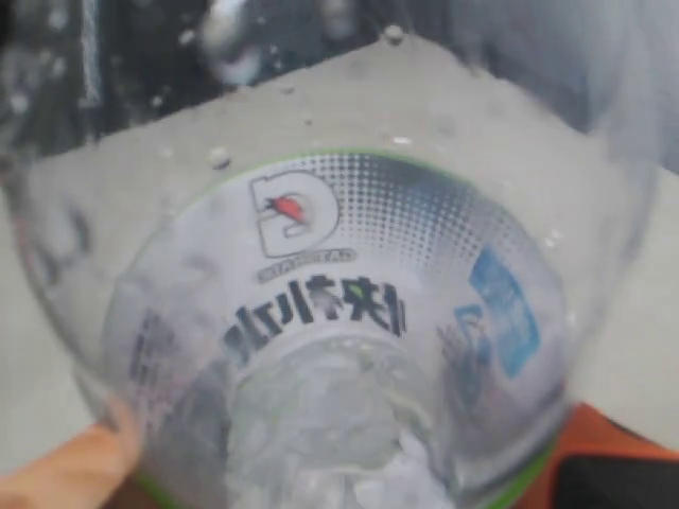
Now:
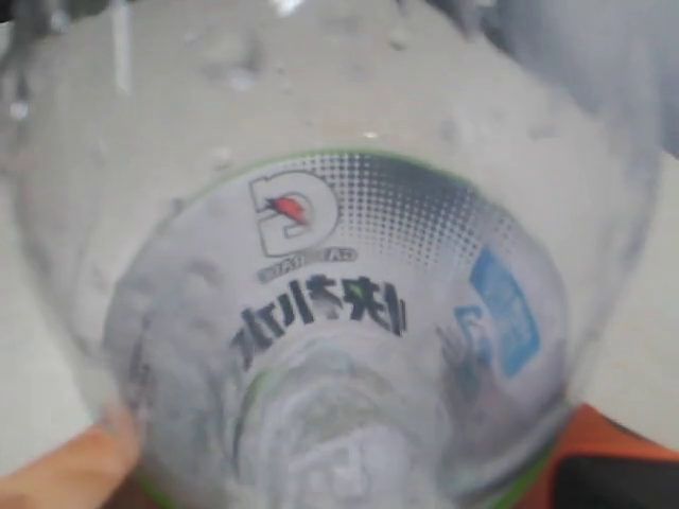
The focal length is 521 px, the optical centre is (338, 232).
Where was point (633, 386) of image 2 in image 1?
out of view
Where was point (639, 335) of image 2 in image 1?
out of view
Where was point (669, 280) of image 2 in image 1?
out of view
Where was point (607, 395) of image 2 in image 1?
out of view
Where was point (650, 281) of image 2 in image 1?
out of view
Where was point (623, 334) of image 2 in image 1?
out of view
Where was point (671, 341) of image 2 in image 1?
out of view
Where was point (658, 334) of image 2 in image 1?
out of view
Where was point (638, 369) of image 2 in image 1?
out of view
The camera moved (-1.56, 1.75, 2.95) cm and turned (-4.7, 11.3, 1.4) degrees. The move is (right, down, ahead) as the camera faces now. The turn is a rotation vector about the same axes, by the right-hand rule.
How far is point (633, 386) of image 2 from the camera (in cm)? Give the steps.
In image 1: out of view, so can't triangulate
Depth by eye ≈ 34.4 cm
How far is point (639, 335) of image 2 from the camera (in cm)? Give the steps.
In image 1: out of view, so can't triangulate
Depth by eye ≈ 36.9 cm
